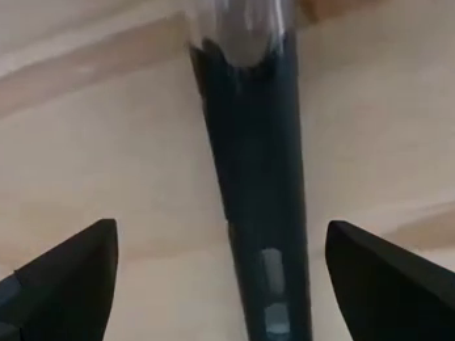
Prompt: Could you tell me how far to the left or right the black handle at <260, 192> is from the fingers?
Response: 1.1 cm right

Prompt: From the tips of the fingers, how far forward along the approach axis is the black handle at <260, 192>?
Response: 2.1 cm

